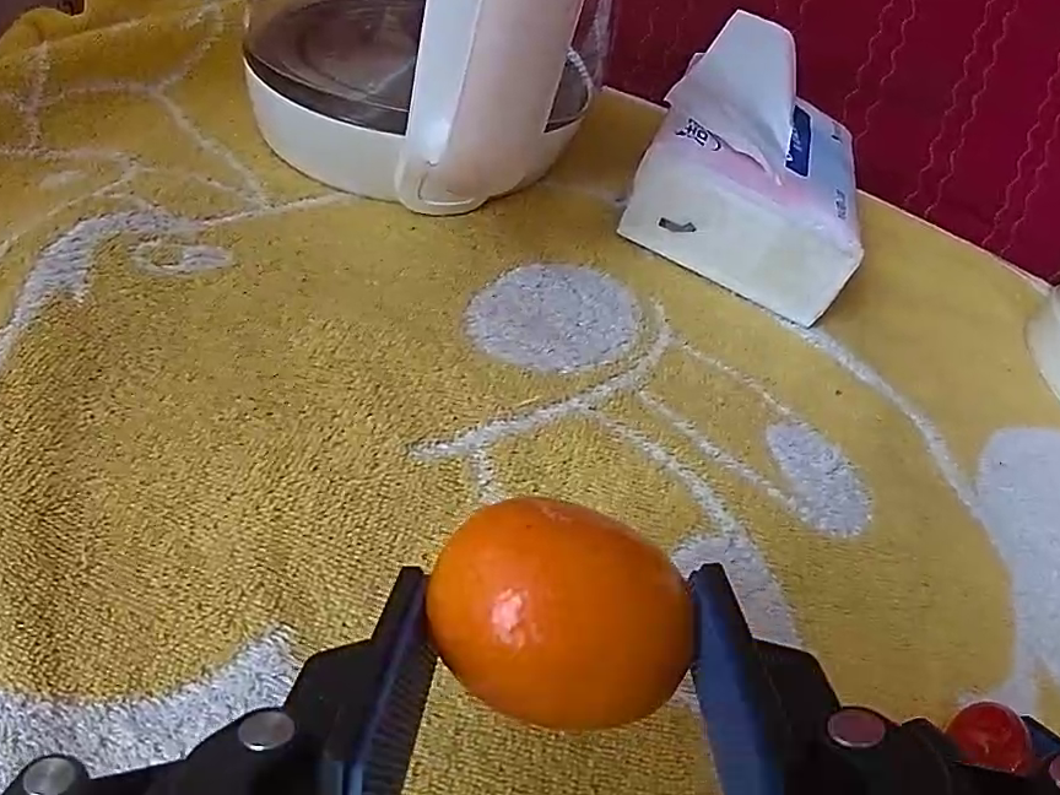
Input: Nudging the yellow cloth at (53, 416) so it sits nearer the image's vertical centre line means moving it which way, right or left?
Output: Right
Input: Suppose the image is cut down the middle and the two halves trade places. Would the part of the yellow cloth at (53, 416) then sit in the left-hand half?
Output: No
